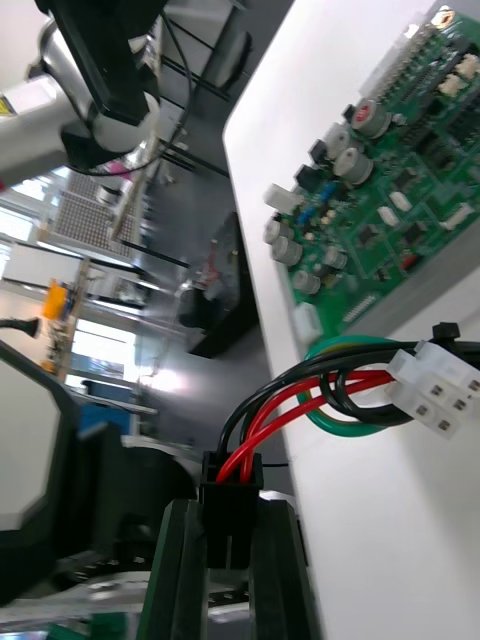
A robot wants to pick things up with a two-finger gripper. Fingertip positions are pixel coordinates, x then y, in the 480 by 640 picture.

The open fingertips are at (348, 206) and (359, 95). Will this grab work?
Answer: No

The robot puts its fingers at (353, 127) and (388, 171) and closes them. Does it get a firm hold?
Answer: No

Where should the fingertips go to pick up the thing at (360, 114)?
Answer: [[334, 182], [373, 95]]

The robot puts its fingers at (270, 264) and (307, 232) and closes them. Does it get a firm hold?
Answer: Yes

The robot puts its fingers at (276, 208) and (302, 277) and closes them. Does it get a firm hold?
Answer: No

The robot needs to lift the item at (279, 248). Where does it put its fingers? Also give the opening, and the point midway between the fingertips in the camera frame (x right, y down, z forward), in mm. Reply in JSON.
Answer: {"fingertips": [[271, 262], [301, 221]], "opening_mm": 39, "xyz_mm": [39, -59, 294]}

